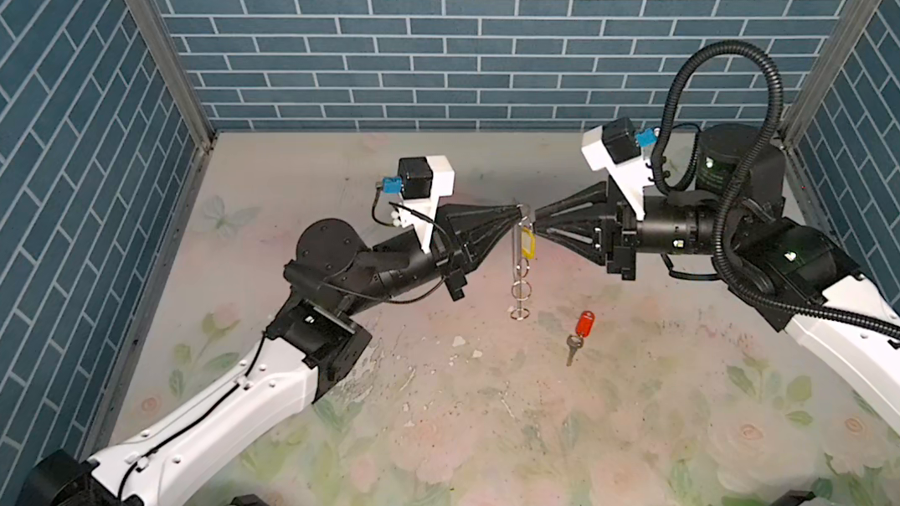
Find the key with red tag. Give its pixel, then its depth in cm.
(585, 322), 96.6 cm
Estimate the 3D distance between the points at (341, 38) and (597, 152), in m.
0.691
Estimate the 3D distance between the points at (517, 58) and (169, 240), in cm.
72.2
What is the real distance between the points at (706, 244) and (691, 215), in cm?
3.0
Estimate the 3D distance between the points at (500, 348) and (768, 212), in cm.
51.5
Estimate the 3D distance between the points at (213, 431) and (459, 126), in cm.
86.7
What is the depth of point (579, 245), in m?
0.620
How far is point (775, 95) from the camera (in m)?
0.448
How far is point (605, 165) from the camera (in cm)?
56.2
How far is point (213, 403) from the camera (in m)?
0.494
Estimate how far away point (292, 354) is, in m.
0.557
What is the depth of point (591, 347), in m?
0.948
